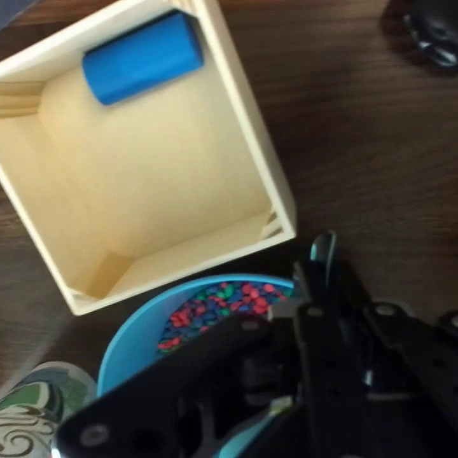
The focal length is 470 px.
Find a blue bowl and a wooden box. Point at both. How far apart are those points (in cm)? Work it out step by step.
Blue bowl: pixel (130, 355), depth ≈ 32.3 cm
Wooden box: pixel (141, 179), depth ≈ 31.3 cm
Offset in the image plane ≈ 12.1 cm
Depth offset = 32.3 − 31.3 = 1.0 cm
Total distance = √(offset in the image plane² + depth offset²) = √(12.1² + 1.0²) = 12.1 cm
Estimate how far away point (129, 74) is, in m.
0.272
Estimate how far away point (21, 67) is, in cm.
24.9
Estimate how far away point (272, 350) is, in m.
0.120
